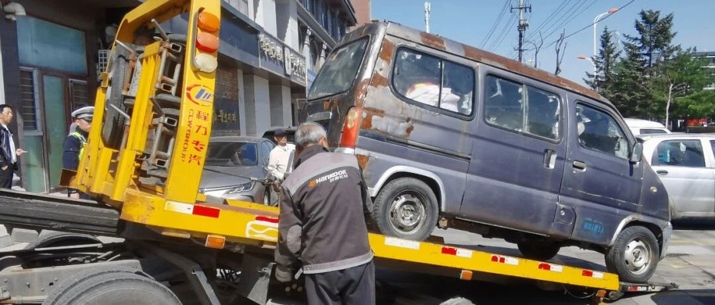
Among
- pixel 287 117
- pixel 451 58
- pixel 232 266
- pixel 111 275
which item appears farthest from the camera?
pixel 287 117

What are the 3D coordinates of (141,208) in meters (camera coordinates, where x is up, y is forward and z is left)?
(-0.33, 3.43, 1.29)

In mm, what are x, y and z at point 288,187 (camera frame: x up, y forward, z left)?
(-215, 3467, 415)

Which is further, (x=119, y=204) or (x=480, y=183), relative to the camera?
(x=480, y=183)

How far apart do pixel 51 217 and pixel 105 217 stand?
326 millimetres

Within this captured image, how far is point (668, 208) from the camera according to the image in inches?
250

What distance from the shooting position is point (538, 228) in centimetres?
536

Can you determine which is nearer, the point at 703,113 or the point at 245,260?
the point at 245,260

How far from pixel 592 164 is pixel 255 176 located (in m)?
5.17

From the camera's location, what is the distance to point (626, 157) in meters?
6.00

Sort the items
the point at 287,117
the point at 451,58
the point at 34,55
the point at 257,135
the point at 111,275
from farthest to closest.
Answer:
the point at 287,117 > the point at 257,135 > the point at 34,55 > the point at 451,58 > the point at 111,275

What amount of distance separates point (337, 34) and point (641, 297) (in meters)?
35.7

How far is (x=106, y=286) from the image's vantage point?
11.3 ft

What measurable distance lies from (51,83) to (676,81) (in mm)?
43835

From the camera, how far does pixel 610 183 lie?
577 centimetres

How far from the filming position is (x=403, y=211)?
4871 millimetres

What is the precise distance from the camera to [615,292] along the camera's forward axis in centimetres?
577

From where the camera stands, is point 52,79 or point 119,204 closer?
point 119,204

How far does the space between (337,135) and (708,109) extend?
149 feet

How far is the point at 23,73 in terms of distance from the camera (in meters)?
9.70

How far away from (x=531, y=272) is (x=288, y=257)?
99.9 inches

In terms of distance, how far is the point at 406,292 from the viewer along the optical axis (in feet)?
16.6

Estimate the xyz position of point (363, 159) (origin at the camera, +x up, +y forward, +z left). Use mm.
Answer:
(-56, 4594, -45)
